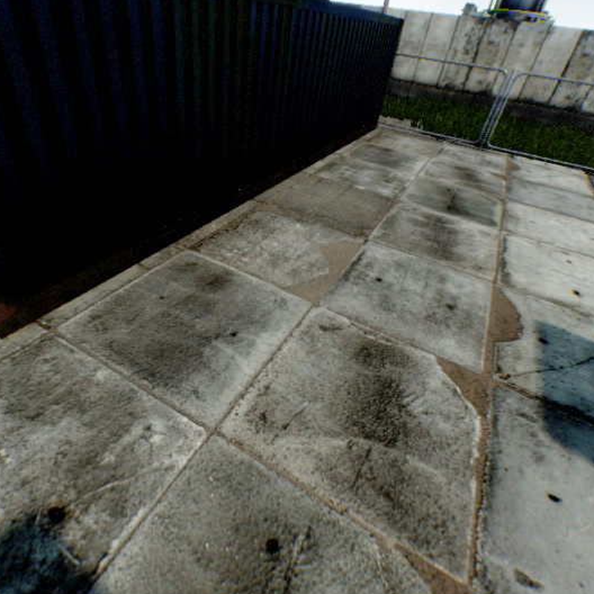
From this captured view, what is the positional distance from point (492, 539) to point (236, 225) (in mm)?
4659

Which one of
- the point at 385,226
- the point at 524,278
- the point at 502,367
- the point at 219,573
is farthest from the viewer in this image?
the point at 385,226

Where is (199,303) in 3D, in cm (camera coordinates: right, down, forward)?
(-112, 6, 403)

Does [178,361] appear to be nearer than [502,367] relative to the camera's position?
Yes

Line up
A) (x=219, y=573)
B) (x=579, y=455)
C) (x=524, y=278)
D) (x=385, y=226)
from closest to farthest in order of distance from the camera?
1. (x=219, y=573)
2. (x=579, y=455)
3. (x=524, y=278)
4. (x=385, y=226)

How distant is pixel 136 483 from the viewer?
8.16ft

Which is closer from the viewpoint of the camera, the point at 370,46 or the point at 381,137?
the point at 370,46

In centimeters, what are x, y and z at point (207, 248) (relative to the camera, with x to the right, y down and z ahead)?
(-127, -69, 495)

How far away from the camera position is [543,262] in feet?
19.8

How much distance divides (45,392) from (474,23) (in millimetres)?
21502

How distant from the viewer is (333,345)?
383 centimetres

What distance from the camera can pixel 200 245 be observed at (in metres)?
4.97

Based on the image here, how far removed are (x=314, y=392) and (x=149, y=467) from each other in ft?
4.85

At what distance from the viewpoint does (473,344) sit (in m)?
4.18

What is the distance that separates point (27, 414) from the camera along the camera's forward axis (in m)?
2.72

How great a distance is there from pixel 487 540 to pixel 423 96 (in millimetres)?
20797

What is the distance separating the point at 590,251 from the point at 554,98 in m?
14.5

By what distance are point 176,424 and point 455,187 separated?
8038 mm

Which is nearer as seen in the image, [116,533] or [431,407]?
[116,533]

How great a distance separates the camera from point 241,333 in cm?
376

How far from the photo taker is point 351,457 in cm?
291

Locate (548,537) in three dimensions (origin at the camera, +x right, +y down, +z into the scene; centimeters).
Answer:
(174, 166, 269)

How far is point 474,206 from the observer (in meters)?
7.62
